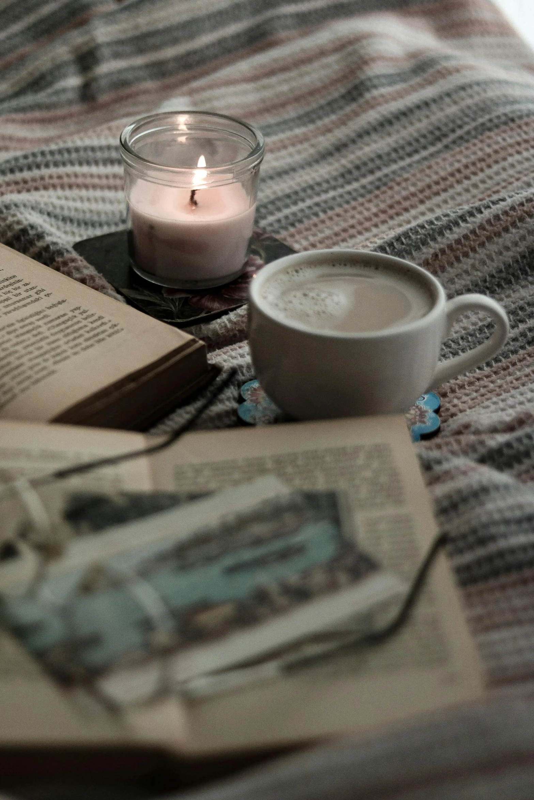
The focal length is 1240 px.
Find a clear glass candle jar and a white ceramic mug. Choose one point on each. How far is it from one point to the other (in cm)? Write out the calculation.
Clear glass candle jar: at (191, 196), depth ≈ 67.6 cm
White ceramic mug: at (361, 356), depth ≈ 52.5 cm
Gap across the image ≈ 12.3 cm
Depth gap = 67.6 - 52.5 = 15.1 cm
Total distance = √(gap across the image² + depth gap²) = √(12.3² + 15.1²) = 19.5 cm
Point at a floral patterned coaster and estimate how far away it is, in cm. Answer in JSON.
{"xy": [176, 298], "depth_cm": 67.9}
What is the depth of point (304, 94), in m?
0.884
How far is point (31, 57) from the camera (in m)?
0.890
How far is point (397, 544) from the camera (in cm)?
48.2
